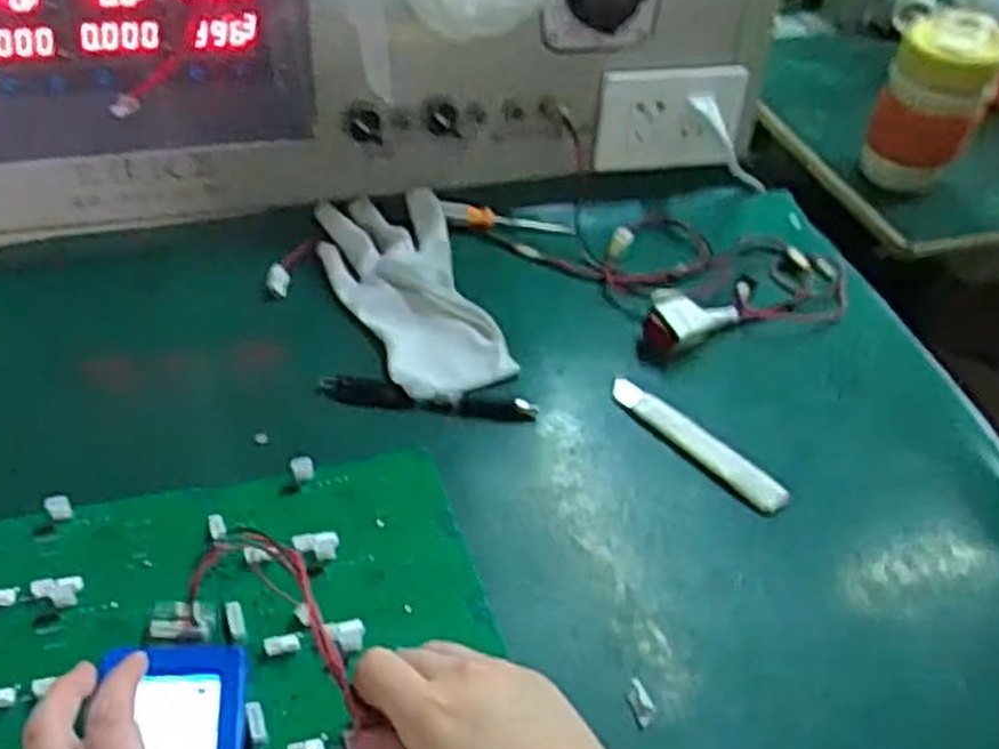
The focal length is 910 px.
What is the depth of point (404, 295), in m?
0.661
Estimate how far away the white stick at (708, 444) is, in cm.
60.3
